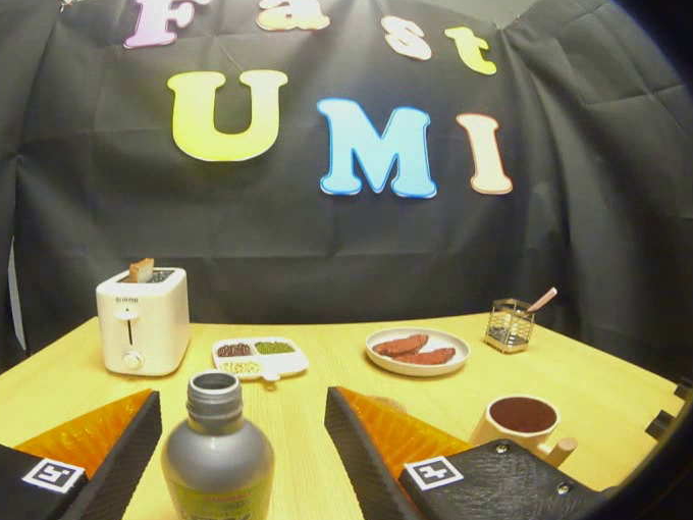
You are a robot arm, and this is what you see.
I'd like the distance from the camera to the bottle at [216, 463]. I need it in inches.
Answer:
4.4 in
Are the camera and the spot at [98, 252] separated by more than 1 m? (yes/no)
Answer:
no
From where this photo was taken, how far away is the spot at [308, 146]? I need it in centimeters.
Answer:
76.4 cm
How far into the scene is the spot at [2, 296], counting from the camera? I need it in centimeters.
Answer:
49.0 cm
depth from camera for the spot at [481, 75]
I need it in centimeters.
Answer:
97.1 cm
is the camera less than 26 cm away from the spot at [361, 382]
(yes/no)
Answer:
no
